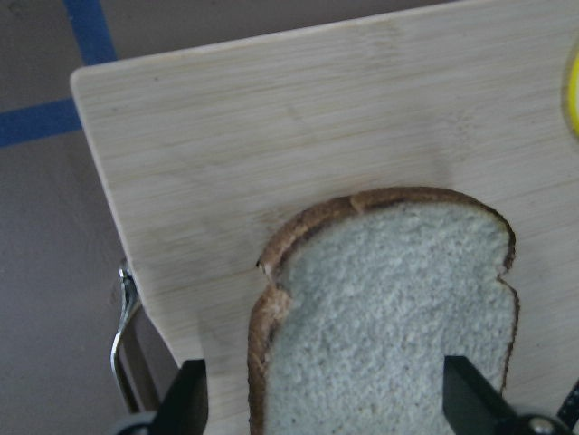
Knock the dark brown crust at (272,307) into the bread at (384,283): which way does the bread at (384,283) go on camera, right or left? Right
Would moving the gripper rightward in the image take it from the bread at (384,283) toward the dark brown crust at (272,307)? No
